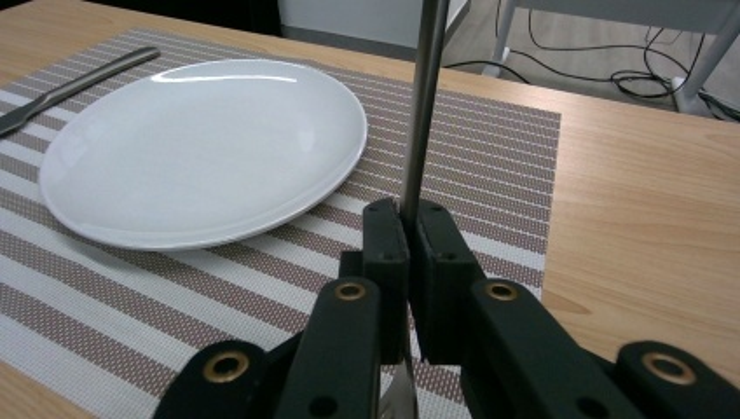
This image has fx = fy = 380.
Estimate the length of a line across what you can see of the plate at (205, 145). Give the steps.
True span ~ 19.5 cm
Edges: (40, 191), (366, 118)
Apparent span = sqrt((366 - 40)**2 + (191 - 118)**2) = 334 px
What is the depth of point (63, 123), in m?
0.289
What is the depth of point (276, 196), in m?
0.228
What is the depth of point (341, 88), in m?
0.289
